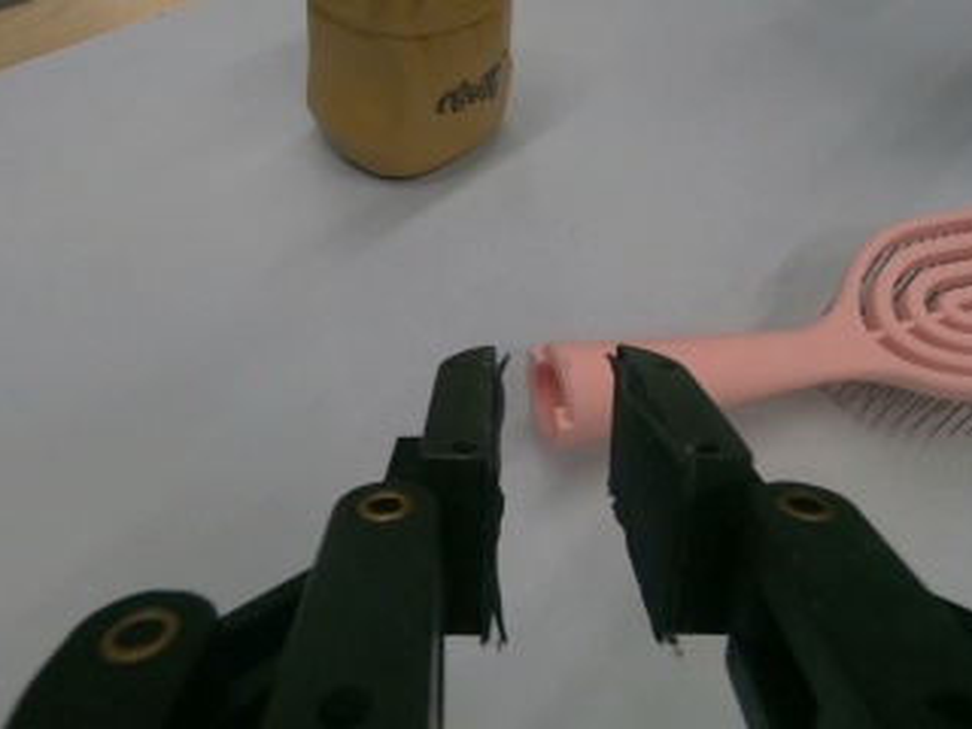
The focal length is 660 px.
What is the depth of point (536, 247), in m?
0.254
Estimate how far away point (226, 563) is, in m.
0.178
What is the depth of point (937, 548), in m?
0.193
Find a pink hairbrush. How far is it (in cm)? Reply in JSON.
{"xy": [970, 338], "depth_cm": 19.8}
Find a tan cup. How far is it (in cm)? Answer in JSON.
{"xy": [411, 56], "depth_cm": 22.9}
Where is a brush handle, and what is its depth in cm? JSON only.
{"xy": [751, 369], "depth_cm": 19.5}
